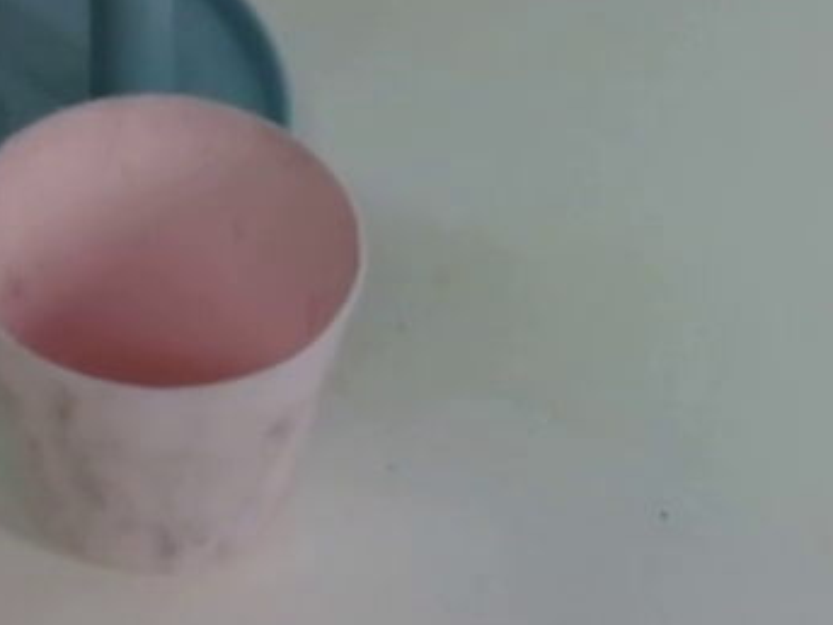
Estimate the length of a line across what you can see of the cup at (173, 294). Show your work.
True size ≈ 10.4 cm
Endpoints: (112, 100), (251, 542)
Size in the image = √((251 - 112)² + (542 - 100)²) = 463 px
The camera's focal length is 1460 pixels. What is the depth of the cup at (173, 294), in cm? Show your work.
Depth = focal length · true size / size in the image = 1460 · 10.4 / 463 = 32.8 cm
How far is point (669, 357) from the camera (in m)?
0.415
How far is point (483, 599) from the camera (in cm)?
35.3
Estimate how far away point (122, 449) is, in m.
0.280
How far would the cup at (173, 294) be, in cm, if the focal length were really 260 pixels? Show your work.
Depth = focal length · true size / size in the image = 260 · 10.4 / 463 = 5.8 cm
